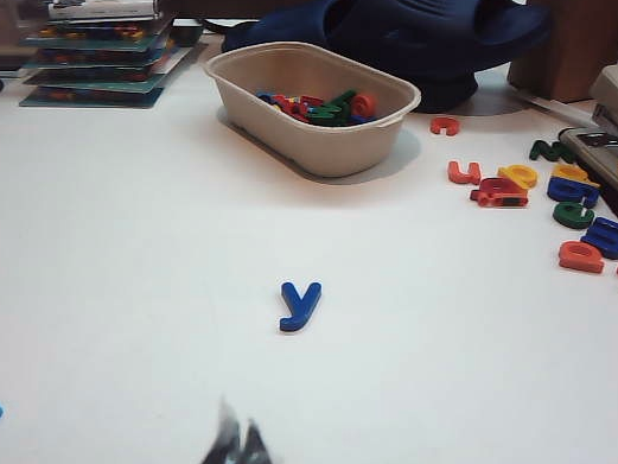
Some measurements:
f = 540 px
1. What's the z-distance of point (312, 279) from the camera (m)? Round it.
0.31 m.
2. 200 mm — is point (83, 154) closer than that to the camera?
Nope
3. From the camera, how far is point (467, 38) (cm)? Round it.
It's about 45 cm away.
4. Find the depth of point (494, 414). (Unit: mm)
The depth is 243 mm.
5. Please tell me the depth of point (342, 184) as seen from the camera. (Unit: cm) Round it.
Close to 40 cm.
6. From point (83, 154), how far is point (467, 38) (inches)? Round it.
13 in or so.
